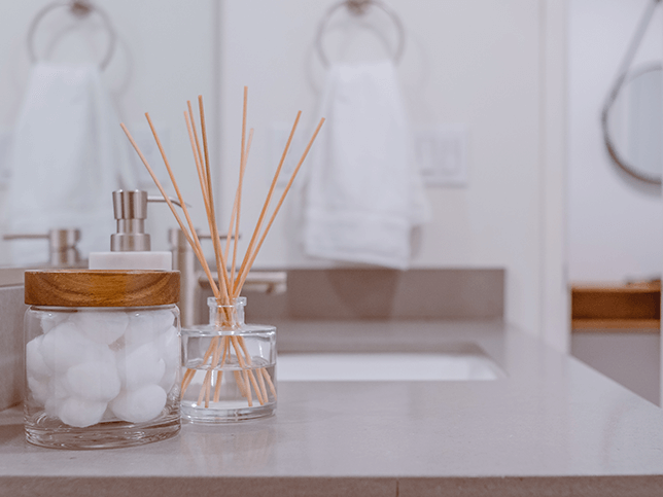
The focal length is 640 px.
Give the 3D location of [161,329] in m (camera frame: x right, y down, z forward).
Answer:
(-0.13, 0.06, 0.47)

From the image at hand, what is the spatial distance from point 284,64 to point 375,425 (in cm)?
102

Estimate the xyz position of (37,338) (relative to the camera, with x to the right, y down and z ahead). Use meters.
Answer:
(-0.21, 0.07, 0.46)

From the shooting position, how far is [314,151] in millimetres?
1334

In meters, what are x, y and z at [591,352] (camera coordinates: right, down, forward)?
(0.62, 0.25, 1.54)

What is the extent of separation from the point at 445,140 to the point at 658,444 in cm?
99

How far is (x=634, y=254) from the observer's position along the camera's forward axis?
2527 millimetres

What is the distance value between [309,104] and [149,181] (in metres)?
0.46

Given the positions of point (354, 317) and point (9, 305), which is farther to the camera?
point (354, 317)

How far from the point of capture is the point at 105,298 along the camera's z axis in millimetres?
445

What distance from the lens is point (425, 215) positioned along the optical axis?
1.32 metres

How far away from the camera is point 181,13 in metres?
1.25

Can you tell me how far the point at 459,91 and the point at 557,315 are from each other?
527mm

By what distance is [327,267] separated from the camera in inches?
53.8

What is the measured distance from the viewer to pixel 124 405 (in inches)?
17.9

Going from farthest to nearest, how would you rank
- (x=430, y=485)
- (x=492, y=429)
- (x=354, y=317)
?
(x=354, y=317), (x=492, y=429), (x=430, y=485)

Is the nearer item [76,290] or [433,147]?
[76,290]

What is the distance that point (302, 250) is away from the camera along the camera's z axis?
139 centimetres

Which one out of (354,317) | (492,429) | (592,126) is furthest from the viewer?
(592,126)

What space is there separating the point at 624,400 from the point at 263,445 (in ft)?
1.16

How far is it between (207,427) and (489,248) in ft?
3.26

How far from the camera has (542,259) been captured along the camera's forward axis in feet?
4.58
